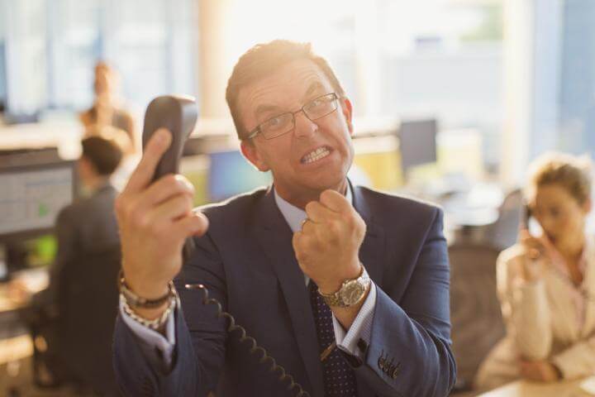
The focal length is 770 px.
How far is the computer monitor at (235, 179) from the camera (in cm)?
452.3
